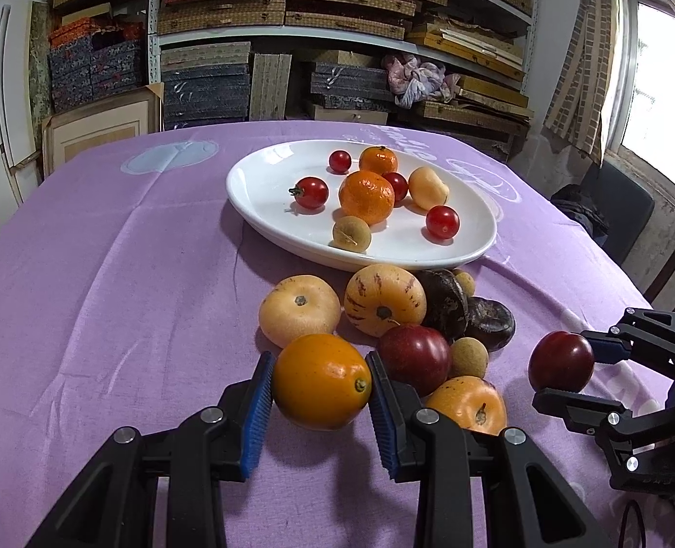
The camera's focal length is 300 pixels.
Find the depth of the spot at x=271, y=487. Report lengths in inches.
Somewhere near 4.2 inches.

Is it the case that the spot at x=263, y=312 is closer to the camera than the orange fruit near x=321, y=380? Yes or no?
No.

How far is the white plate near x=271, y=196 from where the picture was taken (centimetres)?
Roughly 28.0 centimetres.

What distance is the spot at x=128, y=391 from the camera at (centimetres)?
Roughly 12.6 centimetres from the viewpoint.

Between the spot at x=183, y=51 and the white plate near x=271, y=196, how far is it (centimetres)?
About 121.5 centimetres, straight-line.

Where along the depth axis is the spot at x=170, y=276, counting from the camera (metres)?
The spot at x=170, y=276 sits about 0.197 metres away.

